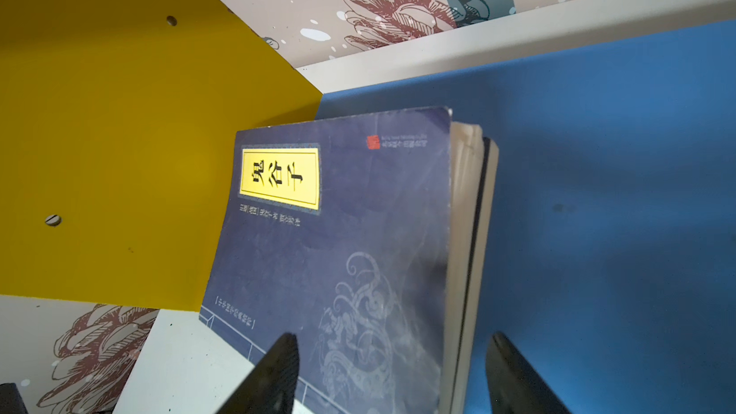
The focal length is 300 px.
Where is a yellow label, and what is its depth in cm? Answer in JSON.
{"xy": [279, 171], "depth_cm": 18.3}
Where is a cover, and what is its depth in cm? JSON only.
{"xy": [329, 266], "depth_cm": 14.7}
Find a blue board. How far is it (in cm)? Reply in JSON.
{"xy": [653, 273], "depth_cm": 12.1}
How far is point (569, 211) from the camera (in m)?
0.14
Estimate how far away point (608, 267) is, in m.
0.13
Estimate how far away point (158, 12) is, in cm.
18.9
